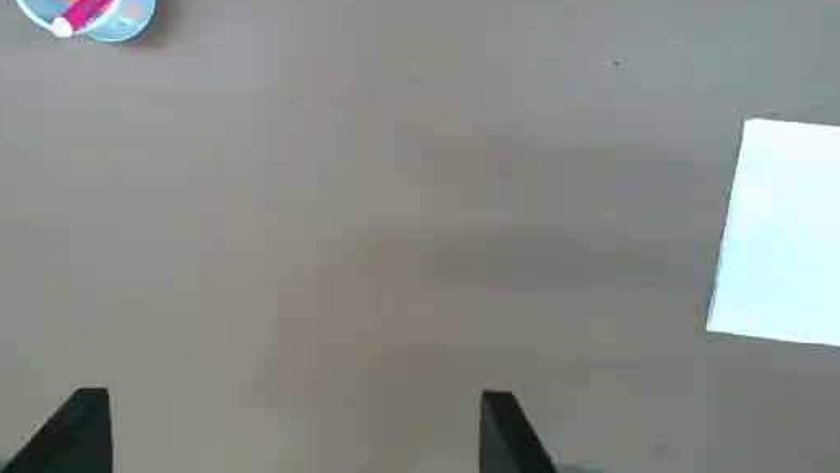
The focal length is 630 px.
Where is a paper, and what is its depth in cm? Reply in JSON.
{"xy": [782, 272], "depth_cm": 60.9}
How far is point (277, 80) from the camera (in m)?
0.587
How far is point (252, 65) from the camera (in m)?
0.585
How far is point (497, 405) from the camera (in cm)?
12.9
